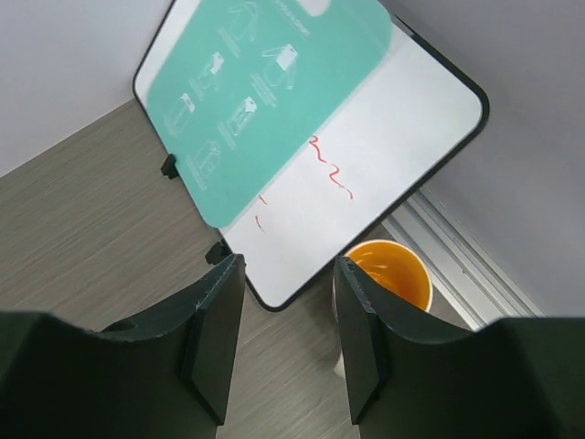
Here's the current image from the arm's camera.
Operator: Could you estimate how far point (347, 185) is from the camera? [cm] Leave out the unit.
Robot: 33.9
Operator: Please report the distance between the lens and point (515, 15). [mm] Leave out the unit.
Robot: 261
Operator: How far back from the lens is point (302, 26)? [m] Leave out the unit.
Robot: 0.362
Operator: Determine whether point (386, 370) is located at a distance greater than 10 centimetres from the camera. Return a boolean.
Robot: false
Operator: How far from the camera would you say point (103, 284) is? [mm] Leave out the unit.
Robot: 463
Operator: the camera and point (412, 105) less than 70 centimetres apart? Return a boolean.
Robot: true
